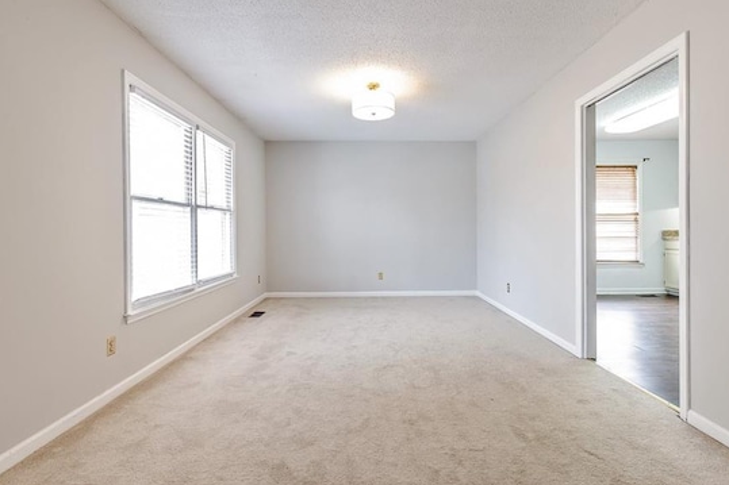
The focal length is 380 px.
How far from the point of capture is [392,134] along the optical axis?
18.6ft

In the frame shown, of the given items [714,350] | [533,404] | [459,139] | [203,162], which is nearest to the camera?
[714,350]

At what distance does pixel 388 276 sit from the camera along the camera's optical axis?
20.4ft

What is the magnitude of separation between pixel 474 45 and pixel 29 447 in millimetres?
3602

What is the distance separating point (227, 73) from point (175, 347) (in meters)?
2.43

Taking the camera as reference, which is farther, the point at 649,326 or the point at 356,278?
the point at 356,278

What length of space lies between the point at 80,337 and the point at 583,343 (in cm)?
354

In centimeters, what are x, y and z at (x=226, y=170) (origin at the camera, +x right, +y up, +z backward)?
(-165, 87, -463)

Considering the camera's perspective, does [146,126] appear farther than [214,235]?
No

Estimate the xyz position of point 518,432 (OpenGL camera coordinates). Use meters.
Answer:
(0.80, -0.99, -1.96)

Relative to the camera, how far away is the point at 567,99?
3248mm

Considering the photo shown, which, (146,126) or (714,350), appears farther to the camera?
(146,126)

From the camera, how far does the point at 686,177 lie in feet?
6.55

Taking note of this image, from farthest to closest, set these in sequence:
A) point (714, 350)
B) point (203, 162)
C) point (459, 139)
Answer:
point (459, 139) → point (203, 162) → point (714, 350)

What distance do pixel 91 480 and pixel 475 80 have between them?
3.88 m

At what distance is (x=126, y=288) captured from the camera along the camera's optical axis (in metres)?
2.58

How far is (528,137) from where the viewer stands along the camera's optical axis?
13.4ft

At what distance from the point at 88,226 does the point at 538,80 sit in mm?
3798

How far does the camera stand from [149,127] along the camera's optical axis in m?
2.95

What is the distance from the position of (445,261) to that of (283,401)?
4279mm

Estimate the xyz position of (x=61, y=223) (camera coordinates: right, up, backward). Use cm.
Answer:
(-160, 10, -207)

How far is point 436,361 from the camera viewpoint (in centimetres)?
309

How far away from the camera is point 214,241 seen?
14.0 feet
